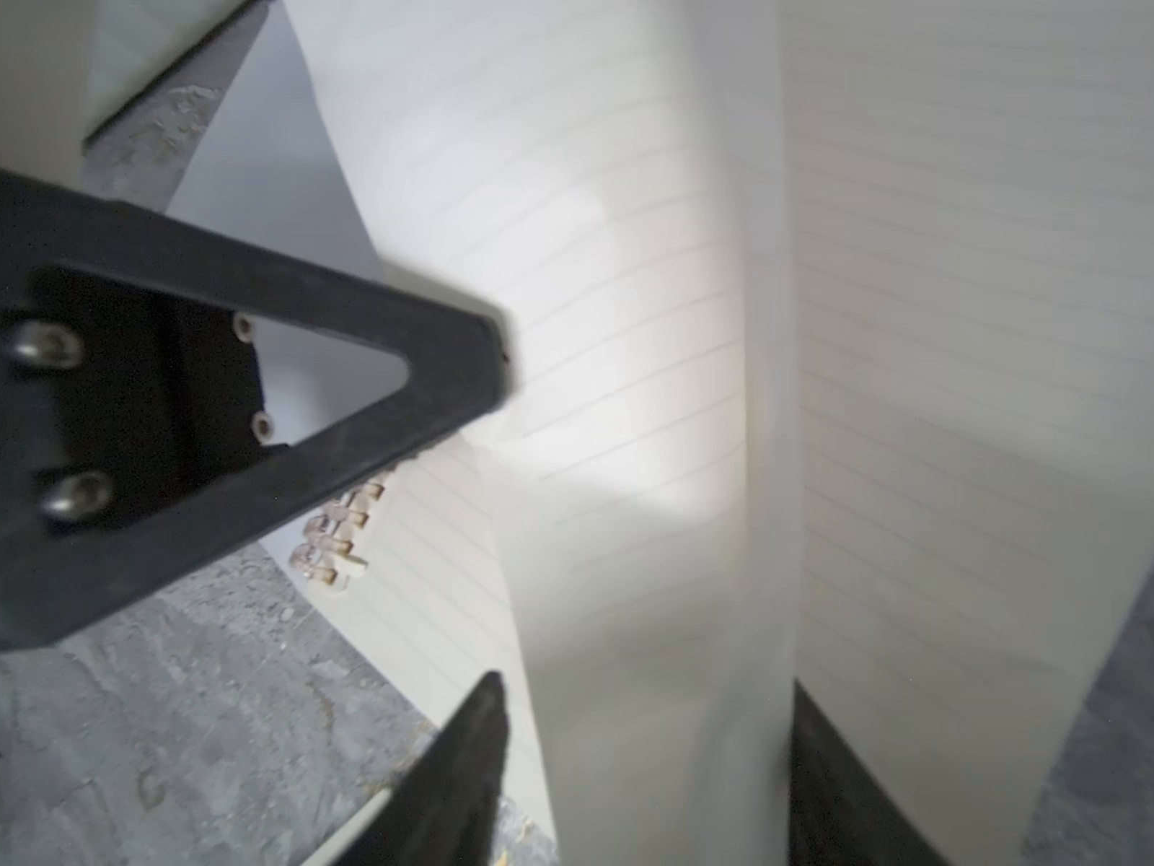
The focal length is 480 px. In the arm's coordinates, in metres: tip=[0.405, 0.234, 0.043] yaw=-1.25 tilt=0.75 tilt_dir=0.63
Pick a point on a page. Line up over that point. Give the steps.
Page: at (1066, 172)
Going straight down, the gripper lands at: (675, 668)
Error right in the image ≈ 0.100 m
Error up in the image ≈ 0.111 m
Image right, in the arm's axes = (cos(yaw), sin(yaw)) = (cos(-1.25), sin(-1.25)) = (0.315, -0.949)
Image up, in the arm's axes = (-sin(yaw), cos(yaw)) = (0.949, 0.315)
Move = error right × image right + error up × image up = 0.100 × (0.315, -0.949) + 0.111 × (0.949, 0.315) = (0.137, -0.060) m
New position = tip + move = (0.405, 0.234) + (0.137, -0.060) = (0.542, 0.174) m
Distance to move = √(0.137² + (-0.060)²) = 0.150 m
Lined up before moving (within 0.02 m)? 0.150 ≥ 0.02, so no
